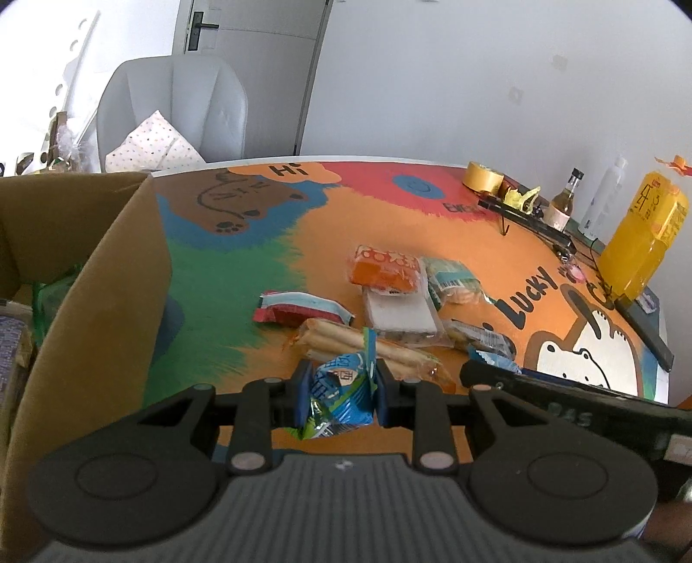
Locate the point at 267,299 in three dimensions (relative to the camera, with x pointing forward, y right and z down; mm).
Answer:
(223, -53, 6)

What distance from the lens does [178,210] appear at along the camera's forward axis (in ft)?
1.021

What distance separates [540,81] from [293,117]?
1.506m

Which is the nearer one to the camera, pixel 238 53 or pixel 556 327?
pixel 556 327

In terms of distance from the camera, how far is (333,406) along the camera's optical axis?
0.407 ft

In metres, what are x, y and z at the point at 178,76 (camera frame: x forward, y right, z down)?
(0.718, -0.495, -0.647)

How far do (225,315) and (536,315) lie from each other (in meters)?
0.311

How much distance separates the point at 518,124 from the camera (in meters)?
0.804

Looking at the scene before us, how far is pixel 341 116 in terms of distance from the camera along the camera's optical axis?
152.6 cm

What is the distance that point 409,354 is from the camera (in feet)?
0.624

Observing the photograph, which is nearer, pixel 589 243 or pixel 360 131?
pixel 589 243

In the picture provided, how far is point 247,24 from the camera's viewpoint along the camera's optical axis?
4.026 ft

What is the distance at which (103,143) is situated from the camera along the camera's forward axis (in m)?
0.617

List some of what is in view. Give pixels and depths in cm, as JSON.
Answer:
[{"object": "cardboard box", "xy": [94, 303], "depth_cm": 9.4}, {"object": "blue-green snack packet", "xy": [339, 396], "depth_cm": 12.6}]

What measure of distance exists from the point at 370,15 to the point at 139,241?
5.516 feet

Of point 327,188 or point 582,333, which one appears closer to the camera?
point 582,333

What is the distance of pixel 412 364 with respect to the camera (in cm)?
18.6

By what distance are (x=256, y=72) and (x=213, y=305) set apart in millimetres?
1797
